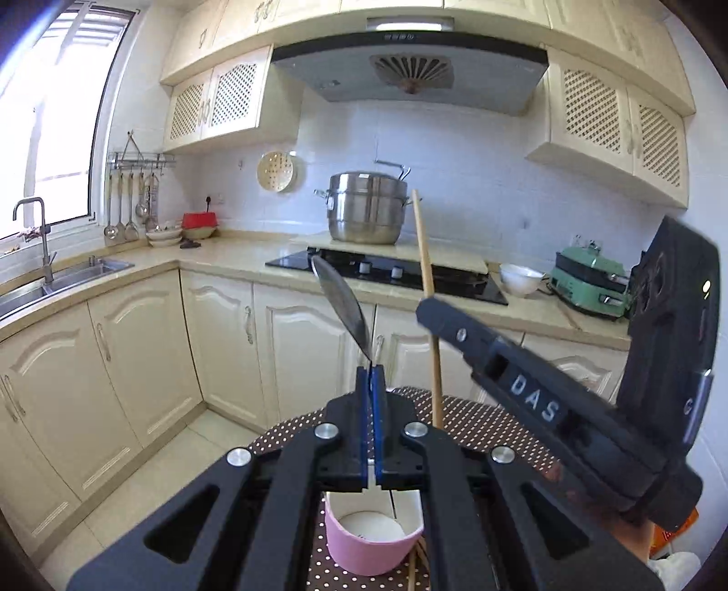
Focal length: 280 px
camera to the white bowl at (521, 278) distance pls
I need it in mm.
The white bowl at (521, 278) lies at roughly 728 mm from the camera.
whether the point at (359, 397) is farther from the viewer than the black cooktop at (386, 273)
No.
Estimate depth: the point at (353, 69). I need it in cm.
Seen from the camera, the point at (353, 69) lies at a depth of 72.2 cm.
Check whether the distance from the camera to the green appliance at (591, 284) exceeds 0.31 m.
Yes.
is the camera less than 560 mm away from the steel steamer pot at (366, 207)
No.
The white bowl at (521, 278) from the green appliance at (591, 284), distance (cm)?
Between the white bowl at (521, 278) and the green appliance at (591, 284), the distance is 24.9 cm.
